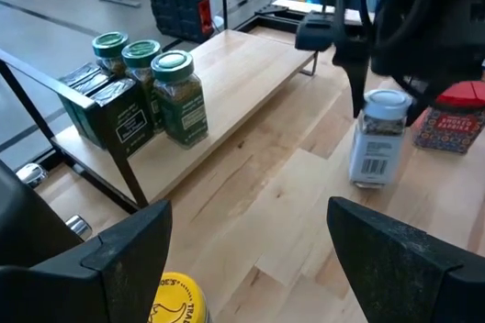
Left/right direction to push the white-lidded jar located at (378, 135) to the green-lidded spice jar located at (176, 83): left.
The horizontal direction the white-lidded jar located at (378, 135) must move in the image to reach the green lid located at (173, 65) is left.
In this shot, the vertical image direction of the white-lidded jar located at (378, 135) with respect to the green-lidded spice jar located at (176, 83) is down.
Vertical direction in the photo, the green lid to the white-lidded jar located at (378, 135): down.
